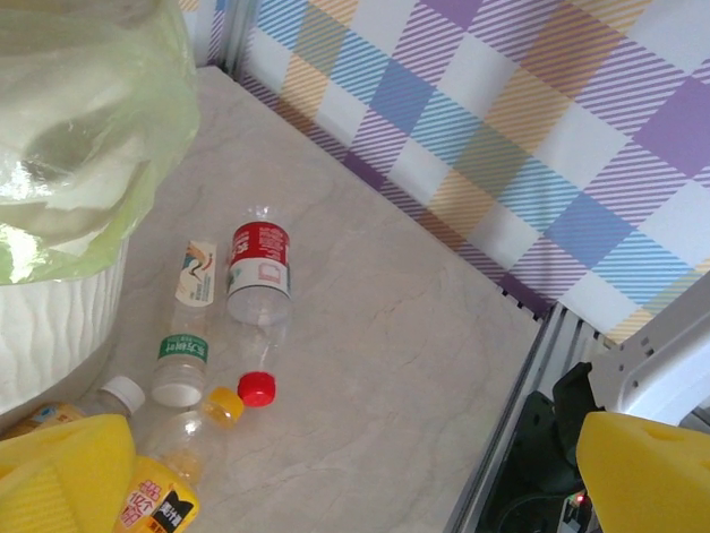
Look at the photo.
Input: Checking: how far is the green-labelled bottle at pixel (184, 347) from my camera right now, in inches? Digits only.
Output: 14.2
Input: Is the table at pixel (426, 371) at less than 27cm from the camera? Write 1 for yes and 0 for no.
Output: 0
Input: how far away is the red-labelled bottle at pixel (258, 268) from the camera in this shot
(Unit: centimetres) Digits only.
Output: 43.1
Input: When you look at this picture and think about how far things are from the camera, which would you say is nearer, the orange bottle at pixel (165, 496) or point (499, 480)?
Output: orange bottle at pixel (165, 496)
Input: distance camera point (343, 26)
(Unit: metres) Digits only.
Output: 0.712
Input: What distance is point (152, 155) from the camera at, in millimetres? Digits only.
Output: 224
